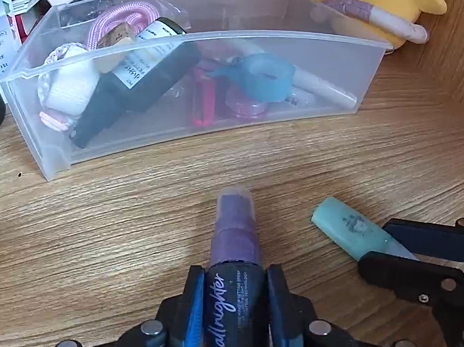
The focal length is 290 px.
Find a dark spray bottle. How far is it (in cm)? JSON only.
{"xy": [235, 299], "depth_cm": 10.3}
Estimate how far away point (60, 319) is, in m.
0.109
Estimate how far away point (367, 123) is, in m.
0.224
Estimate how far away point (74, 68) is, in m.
0.111
